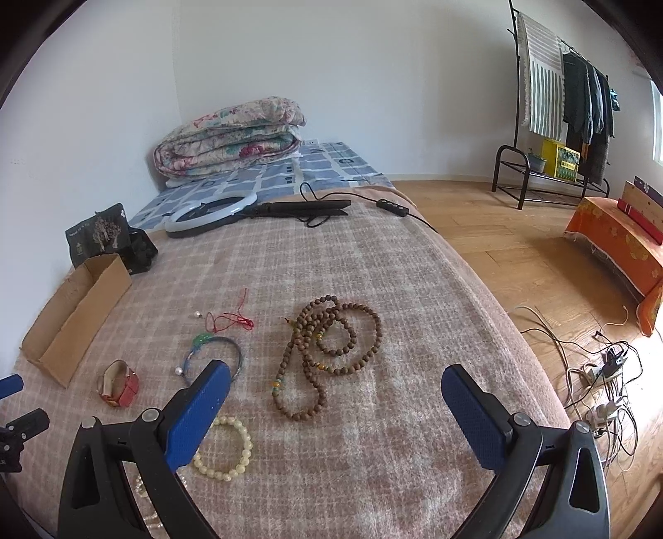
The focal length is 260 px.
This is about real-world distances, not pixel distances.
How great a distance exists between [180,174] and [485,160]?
2.20 metres

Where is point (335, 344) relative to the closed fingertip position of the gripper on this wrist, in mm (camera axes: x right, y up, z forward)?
(1, -22, 130)

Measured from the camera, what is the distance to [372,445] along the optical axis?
0.18 m

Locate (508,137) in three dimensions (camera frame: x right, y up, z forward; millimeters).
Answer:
(1520, 1303, 1540)

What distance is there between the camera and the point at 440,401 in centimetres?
20.2

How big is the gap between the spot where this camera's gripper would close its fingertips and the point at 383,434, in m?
0.11

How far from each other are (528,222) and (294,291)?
154.6 cm

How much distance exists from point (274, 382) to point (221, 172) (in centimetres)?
114.5

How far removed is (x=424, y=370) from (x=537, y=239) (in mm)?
1328

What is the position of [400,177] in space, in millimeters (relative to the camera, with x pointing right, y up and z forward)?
(483, 801, 1687)

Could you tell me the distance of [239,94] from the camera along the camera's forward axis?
1.18 m

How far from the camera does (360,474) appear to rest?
0.524 ft

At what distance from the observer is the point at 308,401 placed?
213 millimetres

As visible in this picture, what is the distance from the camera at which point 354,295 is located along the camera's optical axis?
313mm

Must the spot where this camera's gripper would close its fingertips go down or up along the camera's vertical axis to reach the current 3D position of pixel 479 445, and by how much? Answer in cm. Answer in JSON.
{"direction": "down", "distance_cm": 1.8}

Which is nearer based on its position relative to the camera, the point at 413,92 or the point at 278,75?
the point at 278,75

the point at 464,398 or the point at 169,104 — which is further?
the point at 169,104

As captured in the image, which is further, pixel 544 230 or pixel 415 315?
pixel 544 230

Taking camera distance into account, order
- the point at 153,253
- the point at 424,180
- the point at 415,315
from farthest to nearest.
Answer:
the point at 424,180 > the point at 153,253 > the point at 415,315

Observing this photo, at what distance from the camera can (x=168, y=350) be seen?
0.26 metres

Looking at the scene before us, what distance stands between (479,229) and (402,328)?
1103 mm

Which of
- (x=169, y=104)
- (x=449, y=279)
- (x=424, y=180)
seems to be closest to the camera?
(x=449, y=279)

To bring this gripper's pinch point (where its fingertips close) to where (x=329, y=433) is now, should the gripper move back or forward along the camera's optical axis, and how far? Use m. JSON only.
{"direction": "forward", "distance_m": 0.060}

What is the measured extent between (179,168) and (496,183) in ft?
6.70

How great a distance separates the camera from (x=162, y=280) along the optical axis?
1.223 ft

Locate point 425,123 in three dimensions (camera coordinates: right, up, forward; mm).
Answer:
(663, 1181, 1470)

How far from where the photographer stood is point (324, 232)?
43.9cm
